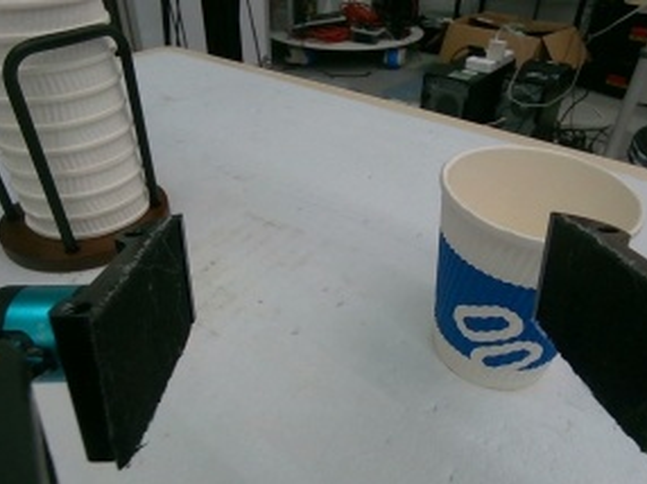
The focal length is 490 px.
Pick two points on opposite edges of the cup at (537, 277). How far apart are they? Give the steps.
True size ≈ 10.5 cm
Endpoints: (533, 380), (542, 150)
Size in pixels = √((542 - 533)² + (380 - 150)²) = 230 px
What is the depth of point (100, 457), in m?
0.074
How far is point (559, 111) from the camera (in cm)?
177.8
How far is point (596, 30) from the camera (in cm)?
244.2
